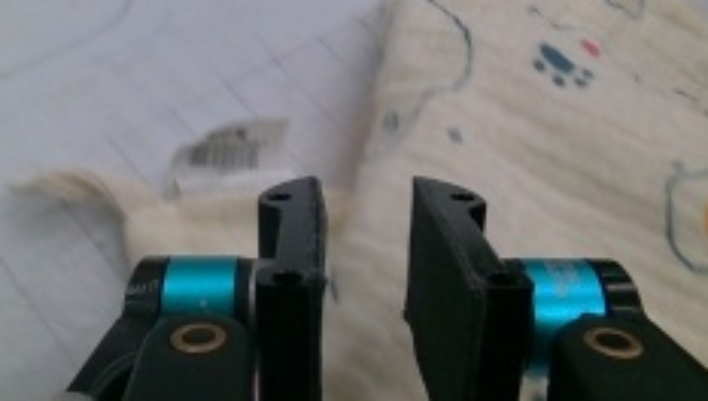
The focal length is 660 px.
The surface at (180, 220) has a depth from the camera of 16.2cm.
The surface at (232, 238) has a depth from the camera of 16.4cm.
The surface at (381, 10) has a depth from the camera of 23.0cm.
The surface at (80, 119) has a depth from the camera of 16.8cm.
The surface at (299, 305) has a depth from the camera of 7.4cm.
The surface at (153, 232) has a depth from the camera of 15.7cm.
